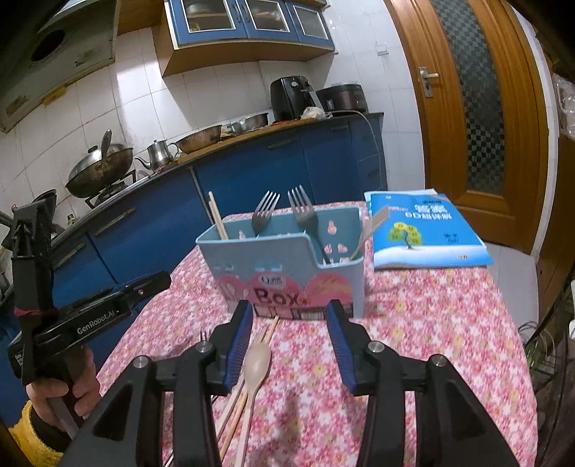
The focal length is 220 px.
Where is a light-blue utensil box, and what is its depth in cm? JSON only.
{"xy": [278, 269], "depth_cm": 22.3}
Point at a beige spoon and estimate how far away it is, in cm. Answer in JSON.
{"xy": [258, 359], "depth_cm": 21.0}
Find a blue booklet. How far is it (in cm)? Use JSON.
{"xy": [426, 232], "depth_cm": 31.8}
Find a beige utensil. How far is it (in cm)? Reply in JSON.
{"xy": [382, 214], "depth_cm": 18.6}
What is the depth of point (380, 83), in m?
1.031
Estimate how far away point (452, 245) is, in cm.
27.4
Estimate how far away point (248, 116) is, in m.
1.158
